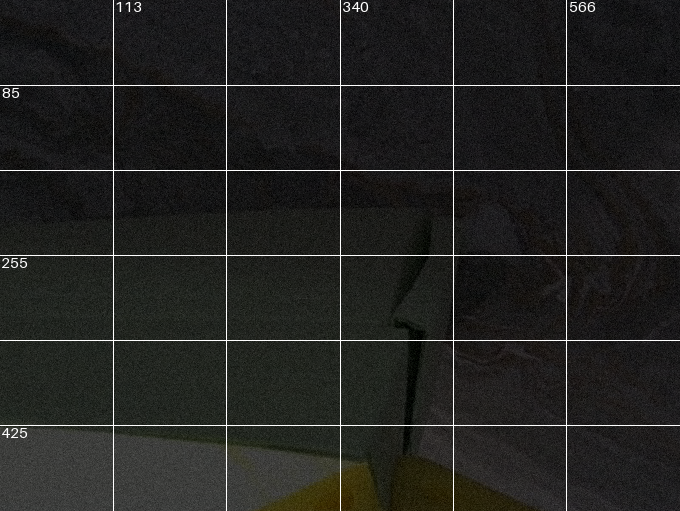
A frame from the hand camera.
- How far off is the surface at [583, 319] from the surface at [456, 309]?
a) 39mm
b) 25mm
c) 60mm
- a)
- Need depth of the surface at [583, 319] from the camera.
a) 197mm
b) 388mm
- a)
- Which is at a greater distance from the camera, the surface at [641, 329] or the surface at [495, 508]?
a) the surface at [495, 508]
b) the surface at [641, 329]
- b)
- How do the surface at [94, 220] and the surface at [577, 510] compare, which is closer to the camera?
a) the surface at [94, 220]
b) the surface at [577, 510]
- b)
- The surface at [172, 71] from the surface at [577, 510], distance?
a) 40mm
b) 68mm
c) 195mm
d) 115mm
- c)
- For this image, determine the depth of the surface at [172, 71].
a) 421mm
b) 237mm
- b)
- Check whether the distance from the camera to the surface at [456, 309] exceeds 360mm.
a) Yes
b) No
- b)
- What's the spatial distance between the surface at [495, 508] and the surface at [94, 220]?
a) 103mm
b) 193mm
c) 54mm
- b)
